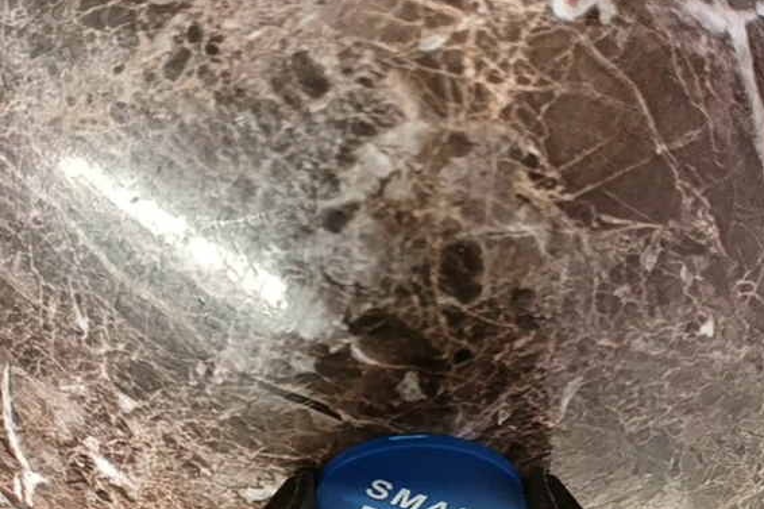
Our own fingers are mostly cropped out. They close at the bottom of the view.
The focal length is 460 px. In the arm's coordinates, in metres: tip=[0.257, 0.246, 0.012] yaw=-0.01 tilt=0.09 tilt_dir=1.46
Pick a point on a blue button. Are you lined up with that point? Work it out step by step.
Blue button: at (419, 502)
Where the gripper would land: (421, 499)
Error right in the image ≈ -0.001 m
Error up in the image ≈ 0.005 m
Image right, in the arm's axes = (cos(yaw), sin(yaw)) = (cos(-0.01), sin(-0.01)) = (1.000, -0.010)
Image up, in the arm's axes = (-sin(yaw), cos(yaw)) = (0.010, 1.000)
Move = error right × image right + error up × image up = -0.001 × (1.000, -0.010) + 0.005 × (0.010, 1.000) = (-0.001, 0.005) m
New position = tip + move = (0.257, 0.246) + (-0.001, 0.005) = (0.256, 0.251) m
Distance to move = √((-0.001)² + 0.005²) = 0.005 m
Lined up (within 0.02 m)? 0.005 < 0.02, so yes
